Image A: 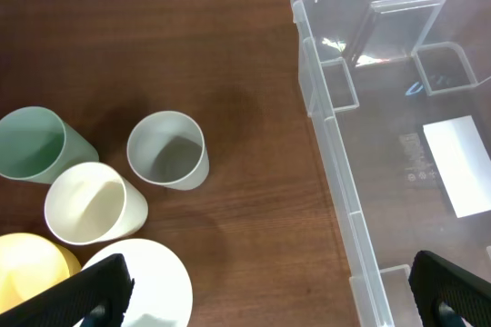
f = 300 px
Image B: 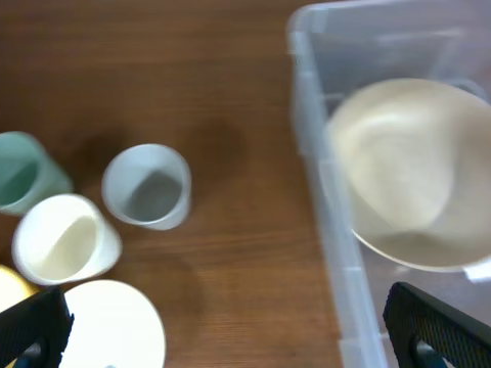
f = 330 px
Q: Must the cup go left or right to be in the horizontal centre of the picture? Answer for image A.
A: right
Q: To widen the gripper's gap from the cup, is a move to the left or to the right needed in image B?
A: right
